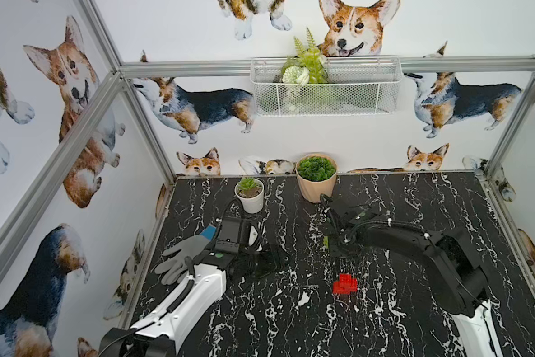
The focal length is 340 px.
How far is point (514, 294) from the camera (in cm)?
94.4
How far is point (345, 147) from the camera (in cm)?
121.9
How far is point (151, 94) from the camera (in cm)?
102.1
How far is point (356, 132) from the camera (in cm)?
115.6
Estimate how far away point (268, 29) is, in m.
0.891
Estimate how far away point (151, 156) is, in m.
1.148
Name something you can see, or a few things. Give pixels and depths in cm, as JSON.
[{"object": "red lego brick", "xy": [346, 284], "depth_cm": 91.2}, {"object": "small white plant pot", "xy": [251, 190], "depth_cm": 109.2}, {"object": "green fern plant", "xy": [308, 66], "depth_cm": 84.2}, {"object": "white wire basket", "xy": [283, 86], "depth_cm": 86.0}, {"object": "beige plant pot", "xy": [316, 172], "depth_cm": 109.2}]
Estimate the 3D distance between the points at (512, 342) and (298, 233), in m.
0.651
